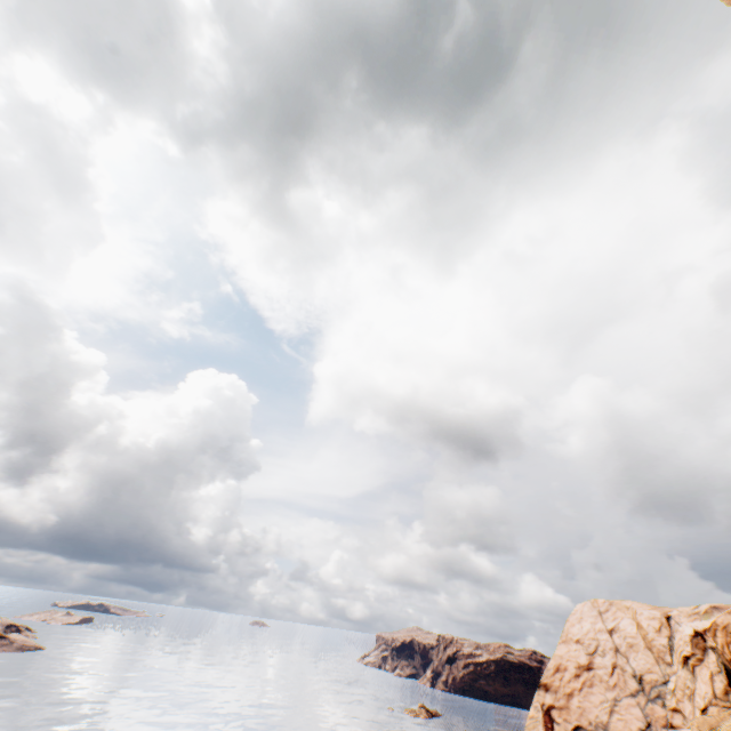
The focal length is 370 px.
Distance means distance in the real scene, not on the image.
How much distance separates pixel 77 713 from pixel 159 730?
14867mm

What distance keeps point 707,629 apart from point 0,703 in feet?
358

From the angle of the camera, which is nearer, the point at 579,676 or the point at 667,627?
the point at 667,627

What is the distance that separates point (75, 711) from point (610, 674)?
96.5 meters

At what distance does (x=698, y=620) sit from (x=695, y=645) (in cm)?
1200

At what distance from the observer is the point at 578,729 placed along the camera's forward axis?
69000 mm

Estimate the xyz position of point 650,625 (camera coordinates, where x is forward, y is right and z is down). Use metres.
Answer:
(69.94, 54.53, 49.72)

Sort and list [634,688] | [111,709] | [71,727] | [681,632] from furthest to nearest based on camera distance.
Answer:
[634,688] > [111,709] > [681,632] > [71,727]

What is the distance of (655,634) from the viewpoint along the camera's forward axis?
68.4 meters

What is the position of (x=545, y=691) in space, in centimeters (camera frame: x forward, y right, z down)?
(7600, 3741, 6781)

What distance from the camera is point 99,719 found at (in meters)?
58.4

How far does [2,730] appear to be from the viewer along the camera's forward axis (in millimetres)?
49844

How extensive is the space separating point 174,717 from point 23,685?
105 feet

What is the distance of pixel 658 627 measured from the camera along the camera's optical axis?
68750 millimetres

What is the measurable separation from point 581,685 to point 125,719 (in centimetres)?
8404

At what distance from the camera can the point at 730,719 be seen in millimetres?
36750

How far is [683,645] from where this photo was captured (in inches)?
2216

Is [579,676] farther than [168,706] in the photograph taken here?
Yes

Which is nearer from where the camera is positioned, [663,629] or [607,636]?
[663,629]

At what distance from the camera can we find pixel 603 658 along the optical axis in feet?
244

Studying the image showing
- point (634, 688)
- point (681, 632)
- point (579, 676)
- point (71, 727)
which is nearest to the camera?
point (71, 727)

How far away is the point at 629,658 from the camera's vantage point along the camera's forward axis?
70.8 metres

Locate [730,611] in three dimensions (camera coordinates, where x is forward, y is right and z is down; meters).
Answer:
(50.00, 49.92, 33.67)
